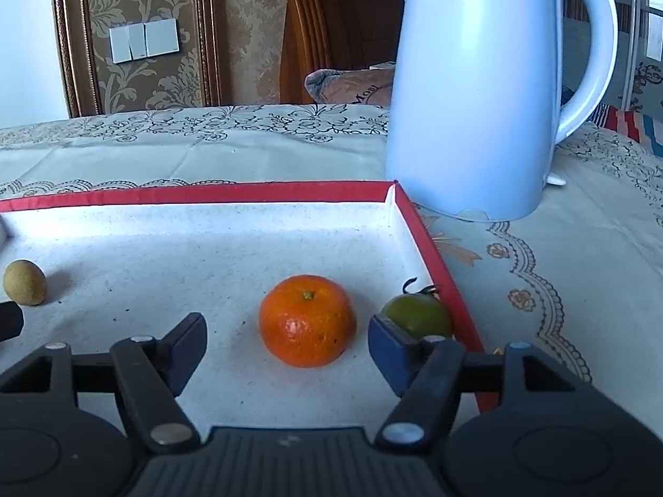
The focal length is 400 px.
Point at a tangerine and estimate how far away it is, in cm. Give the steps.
Position in the image: (306, 318)
Edges: (258, 321), (356, 321)
Span in pixels = 356 - 258 = 98 px
Physical span ≈ 4.2 cm
Distance from the camera = focal length * physical span / span in pixels = 400 * 4.2 / 98 = 17.1 cm
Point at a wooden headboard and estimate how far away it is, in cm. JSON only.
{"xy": [345, 2], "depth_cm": 110.2}
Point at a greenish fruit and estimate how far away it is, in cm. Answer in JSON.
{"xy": [421, 315], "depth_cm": 14.6}
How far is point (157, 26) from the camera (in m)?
0.86
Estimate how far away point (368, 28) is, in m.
1.17
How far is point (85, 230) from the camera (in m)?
0.27
